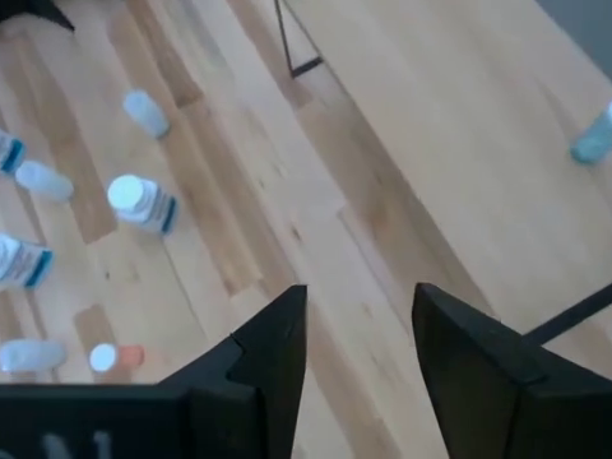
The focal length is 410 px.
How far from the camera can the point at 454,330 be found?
0.08m

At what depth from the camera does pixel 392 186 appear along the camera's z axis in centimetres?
49.0

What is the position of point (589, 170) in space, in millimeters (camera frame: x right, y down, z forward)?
(226, -47, 317)

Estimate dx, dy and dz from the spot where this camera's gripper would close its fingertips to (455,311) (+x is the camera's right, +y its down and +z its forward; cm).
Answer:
(1.6, -0.2, -2.4)

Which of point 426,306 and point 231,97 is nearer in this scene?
point 426,306

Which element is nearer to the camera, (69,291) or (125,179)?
(125,179)

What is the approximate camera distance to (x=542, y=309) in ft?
0.95

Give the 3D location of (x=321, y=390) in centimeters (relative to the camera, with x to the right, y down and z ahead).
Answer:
(1.7, 17.0, 43.2)

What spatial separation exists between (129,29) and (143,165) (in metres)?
0.23

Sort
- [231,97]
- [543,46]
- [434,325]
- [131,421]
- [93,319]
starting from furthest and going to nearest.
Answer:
[231,97] → [93,319] → [543,46] → [434,325] → [131,421]

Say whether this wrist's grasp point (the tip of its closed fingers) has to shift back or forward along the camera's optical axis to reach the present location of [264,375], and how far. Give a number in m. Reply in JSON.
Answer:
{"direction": "back", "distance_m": 0.047}

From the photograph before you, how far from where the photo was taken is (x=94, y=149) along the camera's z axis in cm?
55.6

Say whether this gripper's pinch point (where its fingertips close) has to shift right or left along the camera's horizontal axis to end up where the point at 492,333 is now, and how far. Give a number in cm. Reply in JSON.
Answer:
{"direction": "right", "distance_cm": 1.9}

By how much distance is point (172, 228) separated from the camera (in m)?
0.51

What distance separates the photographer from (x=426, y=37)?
1.224 ft

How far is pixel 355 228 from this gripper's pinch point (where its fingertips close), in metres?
0.38

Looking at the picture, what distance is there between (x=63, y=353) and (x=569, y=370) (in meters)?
0.54

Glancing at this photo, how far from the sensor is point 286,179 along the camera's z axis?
1.671 ft

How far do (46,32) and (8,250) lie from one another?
37.0 cm

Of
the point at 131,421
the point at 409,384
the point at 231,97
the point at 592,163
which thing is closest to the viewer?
the point at 131,421

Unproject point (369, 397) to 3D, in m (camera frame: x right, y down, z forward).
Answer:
(0.066, 0.175, 0.425)

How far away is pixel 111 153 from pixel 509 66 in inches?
18.85

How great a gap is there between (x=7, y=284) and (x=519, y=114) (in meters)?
0.59

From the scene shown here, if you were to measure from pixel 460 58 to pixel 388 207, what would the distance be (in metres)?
0.18

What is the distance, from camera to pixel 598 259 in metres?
0.30

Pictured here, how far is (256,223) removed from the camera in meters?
0.50

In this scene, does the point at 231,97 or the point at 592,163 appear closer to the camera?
the point at 592,163
